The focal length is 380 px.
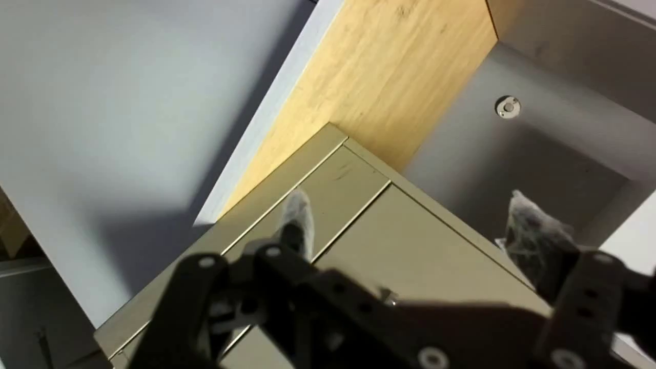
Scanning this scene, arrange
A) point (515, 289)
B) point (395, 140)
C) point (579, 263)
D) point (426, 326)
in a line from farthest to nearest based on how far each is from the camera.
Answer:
point (395, 140) → point (515, 289) → point (579, 263) → point (426, 326)

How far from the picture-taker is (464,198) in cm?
140.1

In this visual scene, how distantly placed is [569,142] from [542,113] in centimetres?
11.7

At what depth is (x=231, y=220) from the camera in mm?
486

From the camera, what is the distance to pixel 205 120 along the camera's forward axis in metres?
0.460

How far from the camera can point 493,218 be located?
1358 millimetres

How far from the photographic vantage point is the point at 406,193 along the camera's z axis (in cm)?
49.2

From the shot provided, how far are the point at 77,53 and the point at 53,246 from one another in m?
0.305

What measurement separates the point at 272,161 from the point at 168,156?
0.439 ft

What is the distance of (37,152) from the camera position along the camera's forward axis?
0.583m

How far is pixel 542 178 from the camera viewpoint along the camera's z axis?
1.224 m

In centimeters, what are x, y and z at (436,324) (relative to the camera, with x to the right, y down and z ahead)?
(2.5, 3.2, 8.8)

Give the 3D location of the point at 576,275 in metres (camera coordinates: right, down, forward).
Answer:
(0.067, 0.024, 0.102)

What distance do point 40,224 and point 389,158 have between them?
69.5 cm

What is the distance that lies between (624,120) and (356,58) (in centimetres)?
95.1

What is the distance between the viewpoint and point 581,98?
1.093 meters

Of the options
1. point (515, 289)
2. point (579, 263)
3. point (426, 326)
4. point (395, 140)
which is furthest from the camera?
point (395, 140)

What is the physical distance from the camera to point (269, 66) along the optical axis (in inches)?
16.88

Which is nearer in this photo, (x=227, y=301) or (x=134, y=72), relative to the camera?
(x=227, y=301)

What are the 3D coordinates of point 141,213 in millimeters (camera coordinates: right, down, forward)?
(-262, 39, 522)

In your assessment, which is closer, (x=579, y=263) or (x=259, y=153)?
(x=579, y=263)

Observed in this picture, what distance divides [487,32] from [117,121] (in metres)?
0.790

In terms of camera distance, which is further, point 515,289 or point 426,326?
point 515,289
